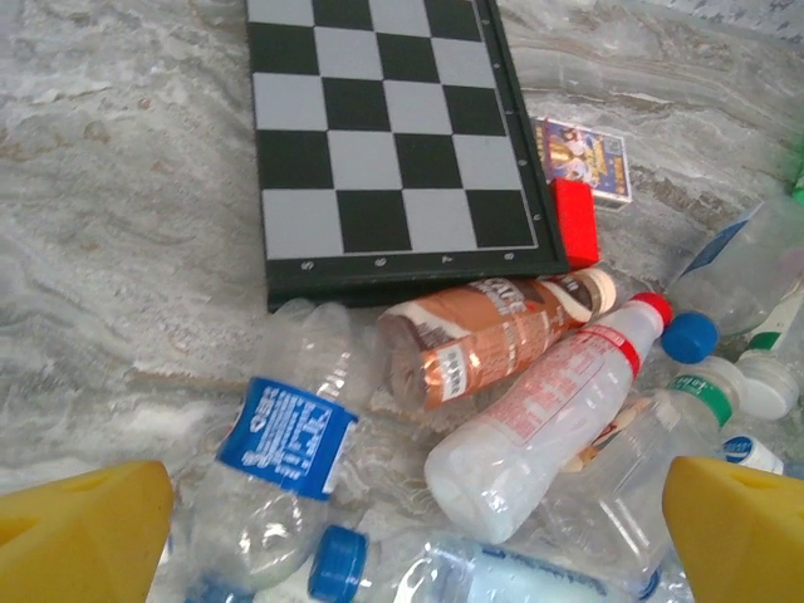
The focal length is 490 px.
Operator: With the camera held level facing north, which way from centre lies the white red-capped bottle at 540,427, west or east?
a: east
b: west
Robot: a
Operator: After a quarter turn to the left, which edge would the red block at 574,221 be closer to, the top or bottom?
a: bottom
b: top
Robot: b
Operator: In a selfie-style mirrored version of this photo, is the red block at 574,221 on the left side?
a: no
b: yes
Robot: b
